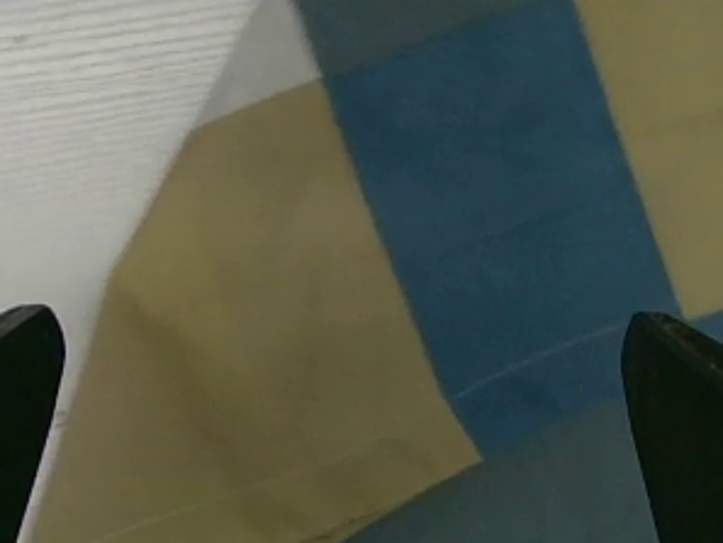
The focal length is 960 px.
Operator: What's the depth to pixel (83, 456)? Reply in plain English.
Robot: Close to 0.328 m.
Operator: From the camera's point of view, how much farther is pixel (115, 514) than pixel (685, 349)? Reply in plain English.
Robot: Pixel (115, 514) sits 0.208 m further back.
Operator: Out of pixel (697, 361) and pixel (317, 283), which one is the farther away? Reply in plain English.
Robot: Pixel (317, 283), by depth.
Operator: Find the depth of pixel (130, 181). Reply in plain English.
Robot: 0.323 m or so.
